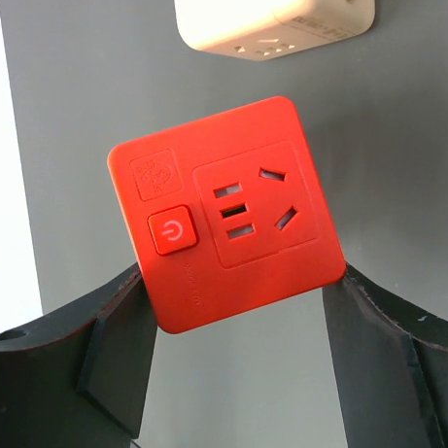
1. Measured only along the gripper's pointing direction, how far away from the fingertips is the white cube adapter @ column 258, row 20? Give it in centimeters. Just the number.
4.9
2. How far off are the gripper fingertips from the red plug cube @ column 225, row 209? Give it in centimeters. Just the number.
4.3
